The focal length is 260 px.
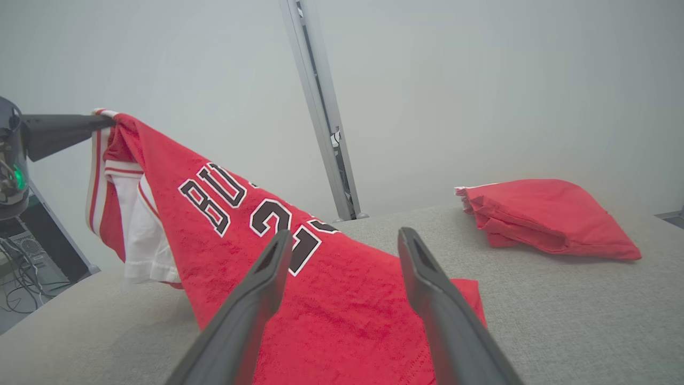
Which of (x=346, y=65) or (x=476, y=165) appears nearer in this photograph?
(x=346, y=65)

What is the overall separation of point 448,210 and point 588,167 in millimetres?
559

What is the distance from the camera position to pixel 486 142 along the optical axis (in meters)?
0.68

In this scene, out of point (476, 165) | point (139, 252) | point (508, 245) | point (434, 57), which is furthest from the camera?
point (476, 165)

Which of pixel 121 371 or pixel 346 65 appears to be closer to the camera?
pixel 121 371

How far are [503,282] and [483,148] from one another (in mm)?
533

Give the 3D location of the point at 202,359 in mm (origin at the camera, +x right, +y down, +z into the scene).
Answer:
(-30, 32, 56)

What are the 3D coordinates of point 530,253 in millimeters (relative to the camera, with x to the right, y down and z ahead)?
(211, 46, 288)

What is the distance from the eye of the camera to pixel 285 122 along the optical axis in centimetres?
69.7

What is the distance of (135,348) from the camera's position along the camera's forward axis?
29.2cm

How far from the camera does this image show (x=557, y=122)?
2.107 ft

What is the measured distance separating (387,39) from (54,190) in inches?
44.07

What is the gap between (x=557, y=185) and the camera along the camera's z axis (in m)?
0.35

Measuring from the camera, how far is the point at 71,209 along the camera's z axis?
33.78 inches

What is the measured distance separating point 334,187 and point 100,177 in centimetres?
56.4

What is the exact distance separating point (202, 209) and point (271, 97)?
526mm

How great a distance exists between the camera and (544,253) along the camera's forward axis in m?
0.28

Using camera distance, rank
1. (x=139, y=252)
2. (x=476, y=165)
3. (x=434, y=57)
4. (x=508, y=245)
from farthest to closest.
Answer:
(x=476, y=165)
(x=434, y=57)
(x=508, y=245)
(x=139, y=252)

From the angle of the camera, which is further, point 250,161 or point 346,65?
point 250,161

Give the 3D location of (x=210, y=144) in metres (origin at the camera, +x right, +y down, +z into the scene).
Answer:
(-0.363, -0.190, 0.734)

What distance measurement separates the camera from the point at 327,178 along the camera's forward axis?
75.6 cm

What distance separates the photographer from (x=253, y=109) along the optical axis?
68.8 cm

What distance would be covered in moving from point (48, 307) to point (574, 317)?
0.77 meters
